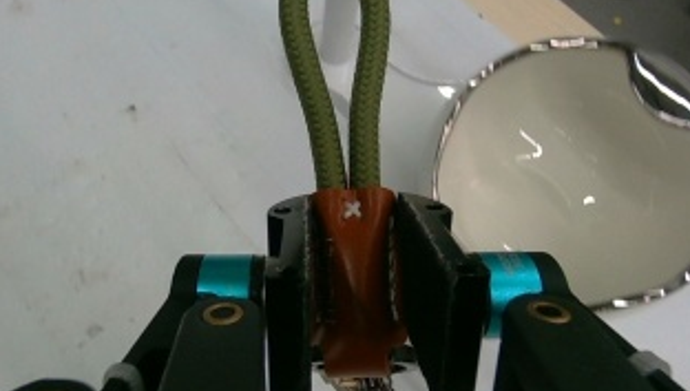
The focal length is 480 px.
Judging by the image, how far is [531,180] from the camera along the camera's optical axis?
0.988 feet

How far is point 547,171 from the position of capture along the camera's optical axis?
0.30 metres

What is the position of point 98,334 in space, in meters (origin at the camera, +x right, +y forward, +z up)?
(-0.138, 0.253, -0.078)

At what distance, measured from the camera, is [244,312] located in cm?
6.8

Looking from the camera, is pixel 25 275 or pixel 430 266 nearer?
pixel 430 266

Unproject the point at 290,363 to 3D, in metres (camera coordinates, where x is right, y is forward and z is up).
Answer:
(-0.009, 0.077, -0.028)

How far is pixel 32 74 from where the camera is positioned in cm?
31.3

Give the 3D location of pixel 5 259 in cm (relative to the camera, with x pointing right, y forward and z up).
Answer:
(-19.9, 26.2, -3.7)

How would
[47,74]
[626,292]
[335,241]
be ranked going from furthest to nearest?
[47,74] → [626,292] → [335,241]

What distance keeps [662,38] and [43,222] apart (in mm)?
1372

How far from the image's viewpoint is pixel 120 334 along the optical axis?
254 millimetres

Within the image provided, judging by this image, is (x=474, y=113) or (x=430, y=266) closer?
(x=430, y=266)

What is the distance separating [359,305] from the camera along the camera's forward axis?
94mm

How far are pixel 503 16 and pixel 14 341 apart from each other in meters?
0.41

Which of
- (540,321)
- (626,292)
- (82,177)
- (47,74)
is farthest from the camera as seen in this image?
(47,74)

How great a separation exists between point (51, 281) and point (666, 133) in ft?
1.05

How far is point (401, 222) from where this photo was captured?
98 mm

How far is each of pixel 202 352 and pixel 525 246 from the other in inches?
10.23

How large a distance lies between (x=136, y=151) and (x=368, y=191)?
24.5cm

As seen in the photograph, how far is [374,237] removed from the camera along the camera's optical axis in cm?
9.7

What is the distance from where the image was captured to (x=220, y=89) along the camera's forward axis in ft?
1.06

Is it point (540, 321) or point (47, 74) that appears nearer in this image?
point (540, 321)

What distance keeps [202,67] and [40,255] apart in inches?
6.31
